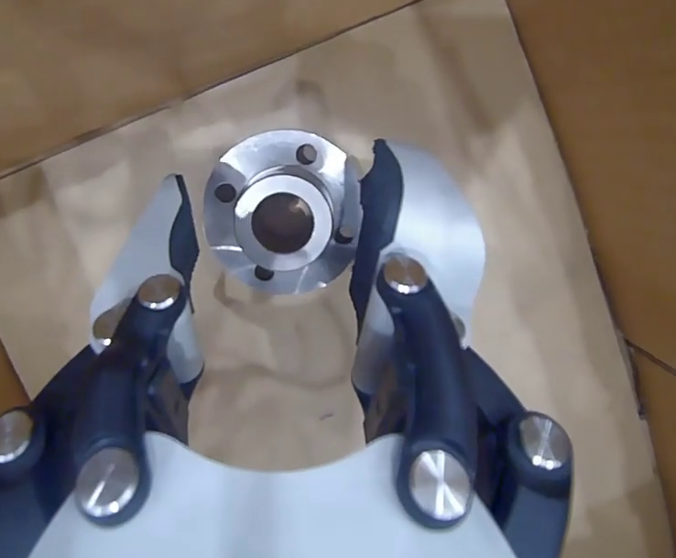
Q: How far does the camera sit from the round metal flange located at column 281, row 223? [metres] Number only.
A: 0.136
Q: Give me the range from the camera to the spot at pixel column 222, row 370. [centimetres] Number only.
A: 16.8
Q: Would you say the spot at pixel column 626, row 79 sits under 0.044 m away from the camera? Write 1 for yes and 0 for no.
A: 0
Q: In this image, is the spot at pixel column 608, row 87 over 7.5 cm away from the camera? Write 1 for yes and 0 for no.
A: 1
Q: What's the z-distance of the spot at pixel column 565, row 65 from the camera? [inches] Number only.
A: 4.9
